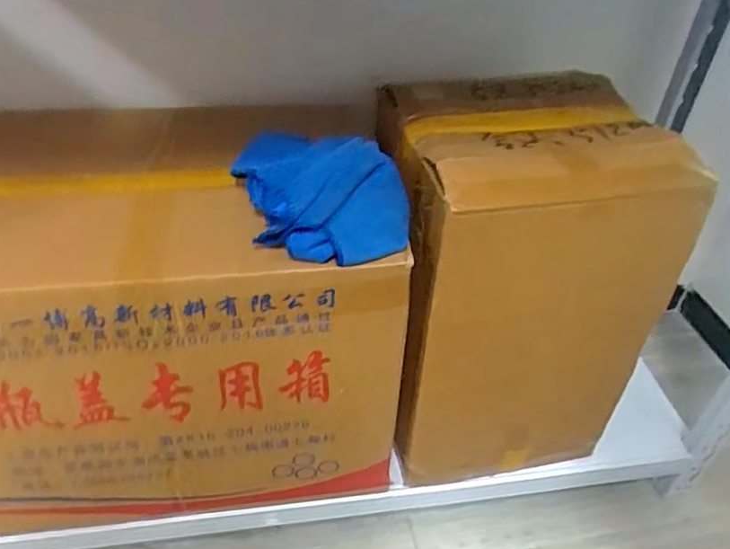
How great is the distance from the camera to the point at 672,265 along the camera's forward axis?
2.332ft

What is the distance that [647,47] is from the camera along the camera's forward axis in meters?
0.905

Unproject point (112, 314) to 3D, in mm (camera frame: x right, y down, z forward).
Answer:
(-258, 41, 618)

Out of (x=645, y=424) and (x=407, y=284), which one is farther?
(x=645, y=424)

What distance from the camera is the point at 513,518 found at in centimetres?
105.1

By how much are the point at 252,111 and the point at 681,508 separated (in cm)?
101.8

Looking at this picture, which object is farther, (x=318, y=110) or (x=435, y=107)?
(x=318, y=110)

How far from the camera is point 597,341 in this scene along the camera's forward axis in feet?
2.593

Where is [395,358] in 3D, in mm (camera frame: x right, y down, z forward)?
(37, 101, 739)

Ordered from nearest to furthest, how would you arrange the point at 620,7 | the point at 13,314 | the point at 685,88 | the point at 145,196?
1. the point at 13,314
2. the point at 145,196
3. the point at 620,7
4. the point at 685,88

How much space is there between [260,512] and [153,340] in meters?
0.404

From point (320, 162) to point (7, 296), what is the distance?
13.02 inches

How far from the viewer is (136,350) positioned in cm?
65.3

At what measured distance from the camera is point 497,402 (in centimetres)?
83.9

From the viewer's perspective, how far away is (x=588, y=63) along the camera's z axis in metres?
0.928

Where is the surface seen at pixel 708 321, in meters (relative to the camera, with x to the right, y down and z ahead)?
(0.818, 0.111, 1.460)

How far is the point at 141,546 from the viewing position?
3.200ft

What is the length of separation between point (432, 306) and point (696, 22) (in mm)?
644

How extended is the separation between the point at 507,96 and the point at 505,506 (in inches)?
27.33

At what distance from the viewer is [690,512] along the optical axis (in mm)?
1115

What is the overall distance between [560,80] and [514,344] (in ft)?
1.176

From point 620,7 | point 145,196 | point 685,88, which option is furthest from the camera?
point 685,88

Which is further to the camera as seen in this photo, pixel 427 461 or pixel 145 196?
pixel 427 461
